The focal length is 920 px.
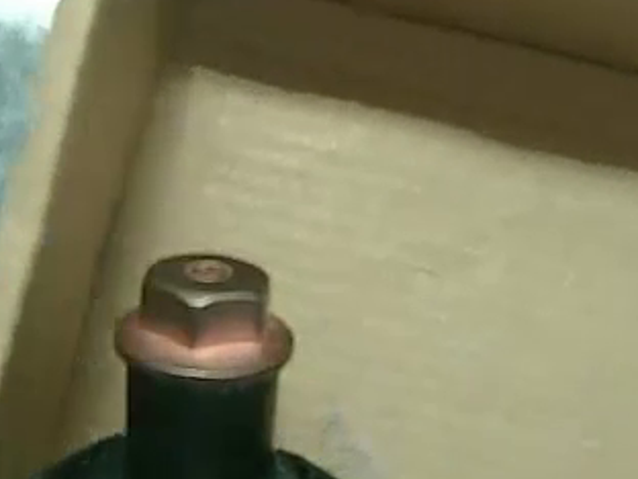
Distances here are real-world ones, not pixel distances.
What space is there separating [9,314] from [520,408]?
9.0cm

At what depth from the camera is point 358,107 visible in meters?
0.15

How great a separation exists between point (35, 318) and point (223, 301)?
0.074ft

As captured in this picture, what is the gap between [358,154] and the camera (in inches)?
6.05

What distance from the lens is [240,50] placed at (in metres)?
0.15

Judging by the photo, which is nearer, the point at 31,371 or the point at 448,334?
the point at 31,371

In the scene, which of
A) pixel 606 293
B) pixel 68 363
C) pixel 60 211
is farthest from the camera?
pixel 606 293

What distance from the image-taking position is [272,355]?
109 millimetres

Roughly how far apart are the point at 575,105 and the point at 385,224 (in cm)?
3.7

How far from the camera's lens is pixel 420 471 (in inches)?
5.95

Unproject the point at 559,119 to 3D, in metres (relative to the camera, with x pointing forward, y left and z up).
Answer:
(0.158, -0.040, 0.020)

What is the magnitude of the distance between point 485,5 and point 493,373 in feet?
0.19

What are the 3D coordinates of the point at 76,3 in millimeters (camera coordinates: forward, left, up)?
(99, 26, 25)

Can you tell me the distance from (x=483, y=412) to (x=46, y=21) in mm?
96

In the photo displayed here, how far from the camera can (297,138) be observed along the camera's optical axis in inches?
6.01

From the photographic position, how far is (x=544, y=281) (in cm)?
15.6

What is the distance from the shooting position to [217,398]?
106 mm

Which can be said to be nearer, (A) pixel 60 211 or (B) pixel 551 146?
(A) pixel 60 211

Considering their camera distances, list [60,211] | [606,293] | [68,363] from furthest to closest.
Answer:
[606,293]
[68,363]
[60,211]

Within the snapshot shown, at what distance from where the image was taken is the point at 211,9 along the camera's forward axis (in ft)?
0.50

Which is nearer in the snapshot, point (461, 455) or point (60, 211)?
point (60, 211)

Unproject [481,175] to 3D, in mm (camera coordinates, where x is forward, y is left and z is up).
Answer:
(156, -27, 11)

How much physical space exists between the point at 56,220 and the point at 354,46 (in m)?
0.07
